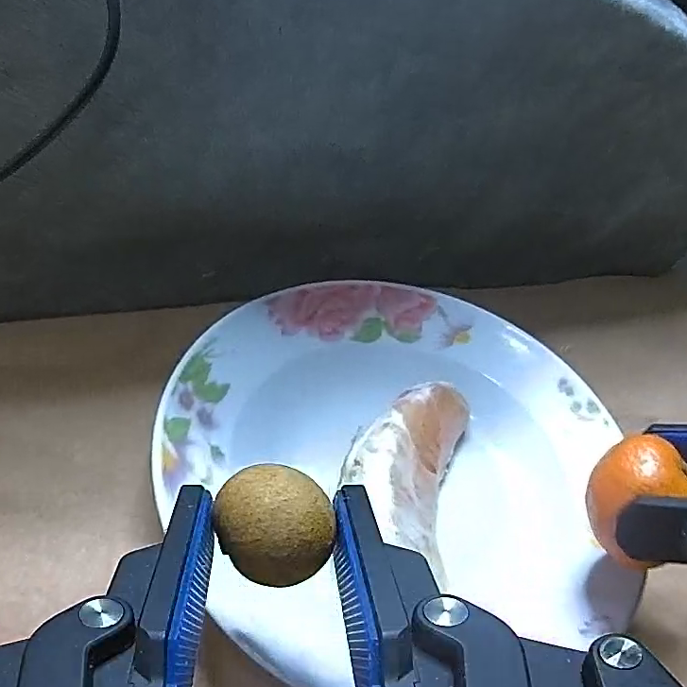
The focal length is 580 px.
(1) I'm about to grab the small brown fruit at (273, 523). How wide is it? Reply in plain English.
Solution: Around 2.3 cm across.
